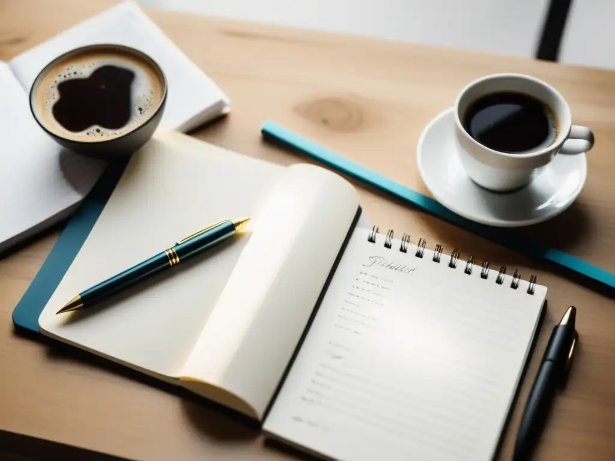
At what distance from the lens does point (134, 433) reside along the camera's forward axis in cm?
53

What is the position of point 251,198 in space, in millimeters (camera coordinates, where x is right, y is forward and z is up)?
(-57, 640, 32)

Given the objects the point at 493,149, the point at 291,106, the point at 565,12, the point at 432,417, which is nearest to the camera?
the point at 432,417

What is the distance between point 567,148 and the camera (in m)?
0.62

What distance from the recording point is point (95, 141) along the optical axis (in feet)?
2.05

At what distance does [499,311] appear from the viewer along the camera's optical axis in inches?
22.3

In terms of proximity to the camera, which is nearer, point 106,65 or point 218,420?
point 218,420

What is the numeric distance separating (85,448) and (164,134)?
34cm

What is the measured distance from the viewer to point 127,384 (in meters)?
0.55

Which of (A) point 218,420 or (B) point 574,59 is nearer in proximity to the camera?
(A) point 218,420

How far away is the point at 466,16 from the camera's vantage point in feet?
3.77

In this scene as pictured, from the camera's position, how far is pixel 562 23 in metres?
1.00

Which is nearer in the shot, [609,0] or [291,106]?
[291,106]

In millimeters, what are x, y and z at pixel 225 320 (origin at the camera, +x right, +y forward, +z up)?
(-71, 540, -78)

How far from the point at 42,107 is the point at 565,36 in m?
0.93

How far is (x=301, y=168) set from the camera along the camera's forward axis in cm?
64

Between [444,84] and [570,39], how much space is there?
536mm

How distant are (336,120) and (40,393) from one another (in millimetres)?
425

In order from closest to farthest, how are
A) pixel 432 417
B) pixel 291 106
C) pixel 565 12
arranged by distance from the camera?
pixel 432 417, pixel 291 106, pixel 565 12

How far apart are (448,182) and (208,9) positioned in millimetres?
636

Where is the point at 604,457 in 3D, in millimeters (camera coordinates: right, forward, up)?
(248, 518, -190)

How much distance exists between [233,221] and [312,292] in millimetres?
105

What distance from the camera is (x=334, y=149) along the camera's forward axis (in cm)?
71
